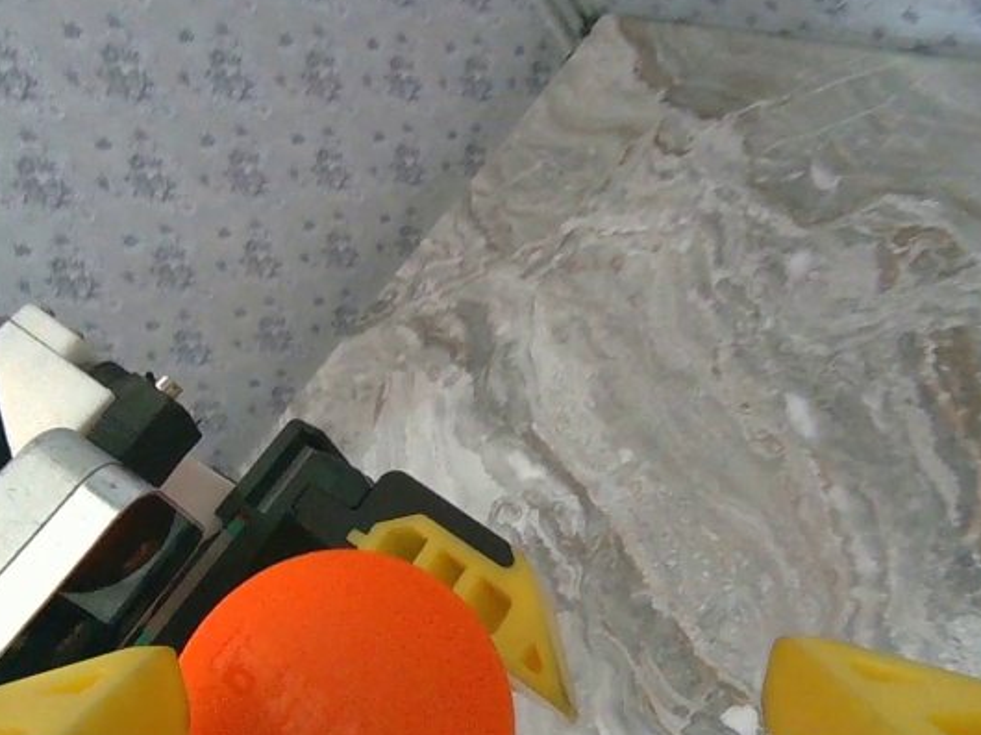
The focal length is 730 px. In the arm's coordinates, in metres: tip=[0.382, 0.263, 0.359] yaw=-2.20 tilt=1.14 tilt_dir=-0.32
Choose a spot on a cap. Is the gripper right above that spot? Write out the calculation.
Cap: pixel (345, 697)
Going straight down, the gripper lands at: (502, 686)
Error right in the image ≈ -0.017 m
Error up in the image ≈ -0.002 m
Image right, in the arm's axes = (cos(yaw), sin(yaw)) = (cos(-2.20), sin(-2.20)) = (-0.589, -0.808)
Image up, in the arm's axes = (-sin(yaw), cos(yaw)) = (0.808, -0.589)
Move = error right · image right + error up · image up = -0.017 · (-0.589, -0.808) + (-0.002) · (0.808, -0.589) = (0.008, 0.015) m
New position = tip + move = (0.382, 0.263) + (0.008, 0.015) = (0.390, 0.278) m
Length of the move = √(0.008² + 0.015²) = 0.017 m
Lined up (within 0.02 m)? 0.017 < 0.02, so yes
